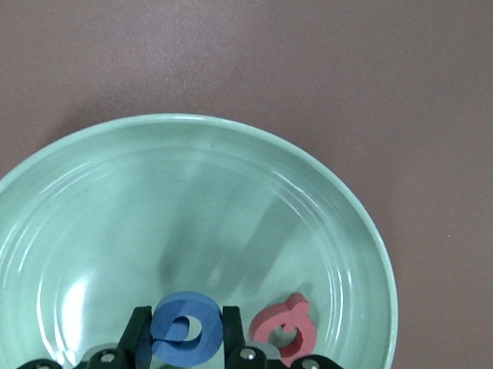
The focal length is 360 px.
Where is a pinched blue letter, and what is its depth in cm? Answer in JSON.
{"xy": [186, 327], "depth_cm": 14.7}
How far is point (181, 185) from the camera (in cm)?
16.3
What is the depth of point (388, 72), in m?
0.162
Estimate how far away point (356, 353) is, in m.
0.175
